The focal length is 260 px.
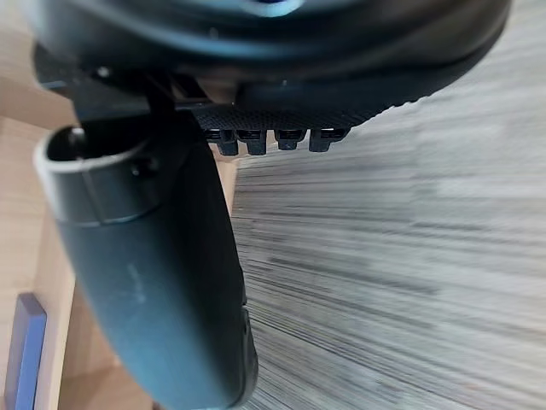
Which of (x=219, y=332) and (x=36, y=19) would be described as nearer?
(x=36, y=19)

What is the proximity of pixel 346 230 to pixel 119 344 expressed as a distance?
0.638 metres

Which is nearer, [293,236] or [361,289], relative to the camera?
[361,289]

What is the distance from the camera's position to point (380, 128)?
0.638 metres

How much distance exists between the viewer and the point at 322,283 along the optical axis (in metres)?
0.681

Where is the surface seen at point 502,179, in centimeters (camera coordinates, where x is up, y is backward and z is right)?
(5.1, -47.8, 42.1)

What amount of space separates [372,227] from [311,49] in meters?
0.618

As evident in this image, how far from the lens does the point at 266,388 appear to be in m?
0.747

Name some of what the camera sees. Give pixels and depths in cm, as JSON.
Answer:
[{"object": "folder", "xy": [23, 350], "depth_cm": 58.7}]

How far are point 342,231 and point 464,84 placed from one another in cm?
41.1

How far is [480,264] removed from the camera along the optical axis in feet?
1.571

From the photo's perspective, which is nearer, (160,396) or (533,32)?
(160,396)

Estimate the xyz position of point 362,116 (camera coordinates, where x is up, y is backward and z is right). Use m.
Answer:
(0.025, -0.070, 0.023)

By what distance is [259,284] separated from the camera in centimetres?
82.0

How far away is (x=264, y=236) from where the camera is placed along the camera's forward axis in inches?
32.83

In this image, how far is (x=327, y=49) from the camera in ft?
0.152

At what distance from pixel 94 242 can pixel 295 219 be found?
723 mm

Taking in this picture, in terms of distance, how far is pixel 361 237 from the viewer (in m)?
0.631
